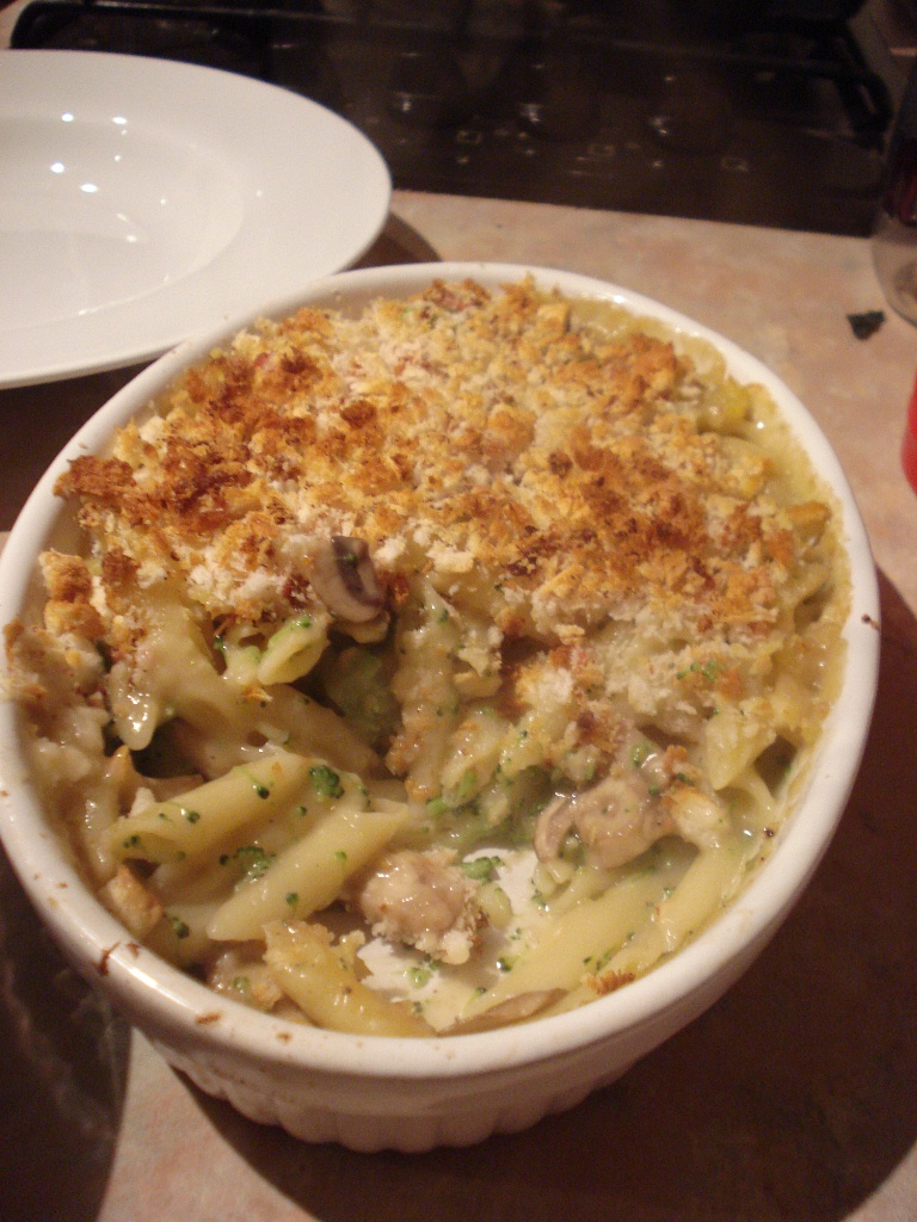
**Question:** Can u tell how long the pasta tube at <211, 810> is
**Answer:** About 4.2 centimeters.

**Question:** Quick check: width of the pasta tube at <211, 810>?
**Answer:** I'd estimate 1.2 centimeters.

